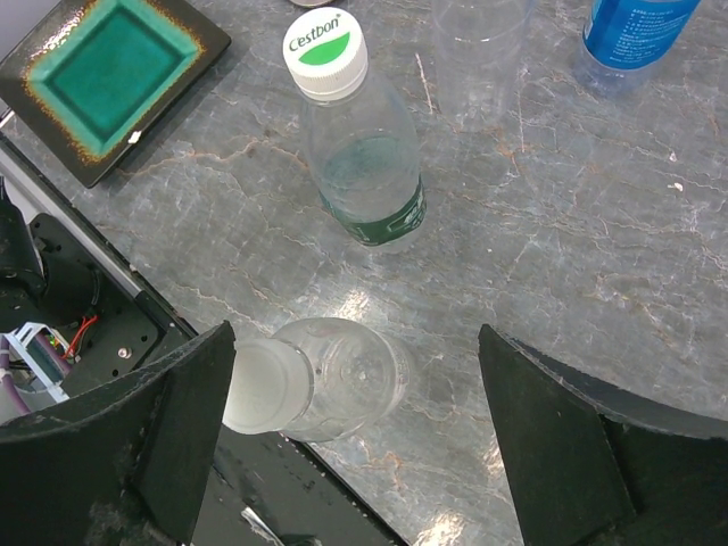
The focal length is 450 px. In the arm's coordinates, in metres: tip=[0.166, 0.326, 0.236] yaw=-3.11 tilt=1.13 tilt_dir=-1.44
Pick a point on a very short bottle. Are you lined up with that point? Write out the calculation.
Very short bottle: at (324, 378)
Spot straight below the gripper: (413, 367)
Gap right in the image ≈ -0.026 m
Gap up in the image ≈ -0.012 m
Image right, in the arm's axes = (cos(yaw), sin(yaw)) = (cos(-3.11), sin(-3.11)) = (-1.000, -0.032)
Image up, in the arm's axes = (-sin(yaw), cos(yaw)) = (0.032, -1.000)
Move = gap right · image right + gap up · image up = -0.026 · (-1.000, -0.032) + (-0.012) · (0.032, -1.000) = (0.026, 0.013) m
Goal = tip + move = (0.166, 0.326) + (0.026, 0.013) = (0.192, 0.339) m
Length of the move = √(0.026² + 0.013²) = 0.029 m
Lined up (within 0.02 m)? 0.029 ≥ 0.02, so no
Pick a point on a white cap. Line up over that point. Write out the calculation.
White cap: at (324, 46)
Spot straight below the gripper: (413, 367)
Gap right in the image ≈ -0.010 m
Gap up in the image ≈ 0.109 m
Image right, in the arm's axes = (cos(yaw), sin(yaw)) = (cos(-3.11), sin(-3.11)) = (-1.000, -0.032)
Image up, in the arm's axes = (-sin(yaw), cos(yaw)) = (0.032, -1.000)
Move = gap right · image right + gap up · image up = -0.010 · (-1.000, -0.032) + 0.109 · (0.032, -1.000) = (0.013, -0.109) m
Goal = tip + move = (0.166, 0.326) + (0.013, -0.109) = (0.179, 0.217) m
Length of the move = √(0.013² + (-0.109)²) = 0.110 m
Lined up before moving (within 0.02 m)? 0.110 ≥ 0.02, so no
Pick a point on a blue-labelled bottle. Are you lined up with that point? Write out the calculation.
Blue-labelled bottle: at (628, 34)
Spot straight below the gripper: (413, 367)
Gap right in the image ≈ 0.163 m
Gap up in the image ≈ 0.218 m
Image right, in the arm's axes = (cos(yaw), sin(yaw)) = (cos(-3.11), sin(-3.11)) = (-1.000, -0.032)
Image up, in the arm's axes = (-sin(yaw), cos(yaw)) = (0.032, -1.000)
Move = gap right · image right + gap up · image up = 0.163 · (-1.000, -0.032) + 0.218 · (0.032, -1.000) = (-0.156, -0.223) m
Goal = tip + move = (0.166, 0.326) + (-0.156, -0.223) = (0.010, 0.103) m
Length of the move = √((-0.156)² + (-0.223)²) = 0.272 m
Lined up (within 0.02 m)? 0.272 ≥ 0.02, so no
